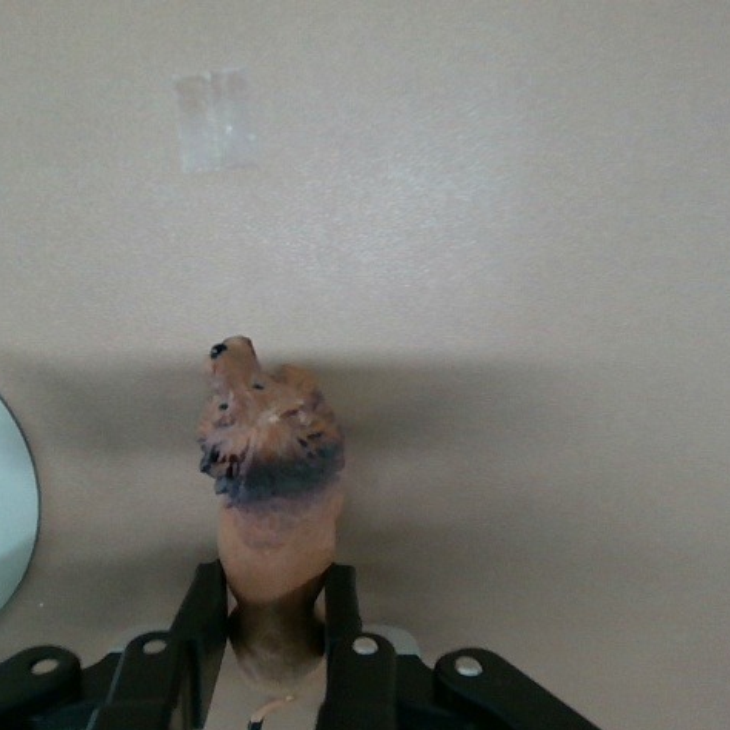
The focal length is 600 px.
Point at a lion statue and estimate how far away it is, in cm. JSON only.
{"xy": [268, 495], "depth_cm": 12.7}
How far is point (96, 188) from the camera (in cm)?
18.7
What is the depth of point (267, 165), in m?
0.185
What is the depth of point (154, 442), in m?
0.197
